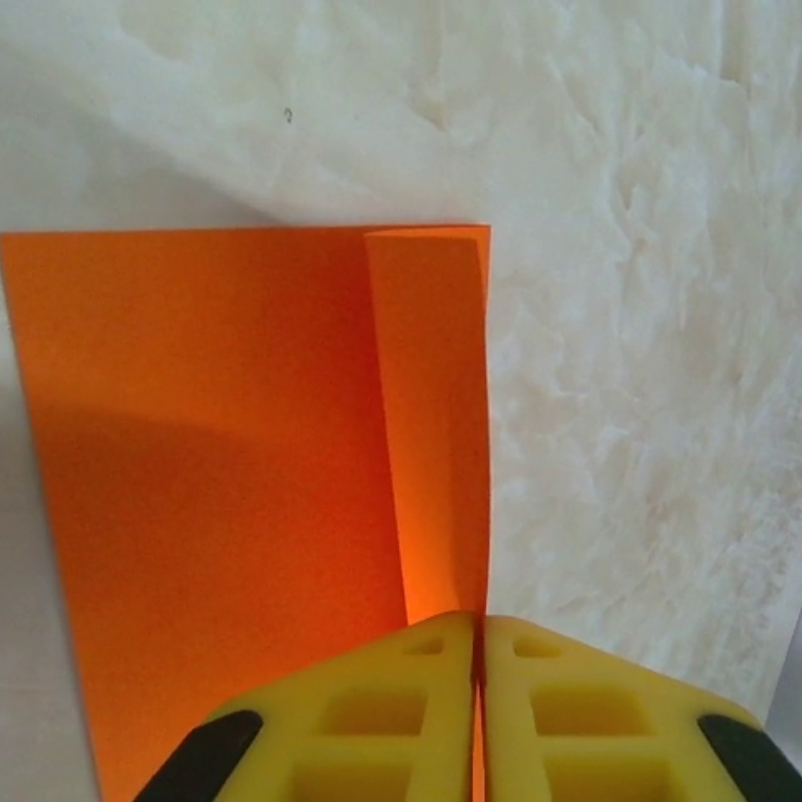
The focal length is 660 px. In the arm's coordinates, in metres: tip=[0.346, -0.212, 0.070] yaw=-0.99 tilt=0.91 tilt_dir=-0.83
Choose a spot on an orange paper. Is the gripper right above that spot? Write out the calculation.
Orange paper: at (258, 401)
Going straight down, the gripper lands at: (264, 530)
Gap right in the image ≈ 0.001 m
Gap up in the image ≈ 0.026 m
Image right, in the arm's axes = (cos(yaw), sin(yaw)) = (cos(-0.99), sin(-0.99)) = (0.549, -0.836)
Image up, in the arm's axes = (-sin(yaw), cos(yaw)) = (0.836, 0.549)
Move = gap right * image right + gap up * image up = 0.001 * (0.549, -0.836) + 0.026 * (0.836, 0.549) = (0.022, 0.013) m
Goal = tip + move = (0.346, -0.212) + (0.022, 0.013) = (0.368, -0.199) m
Length of the move = sqrt(0.022^2 + 0.013^2) = 0.026 m
Lined up (within 0.02 m)? 0.026 >= 0.02, so no
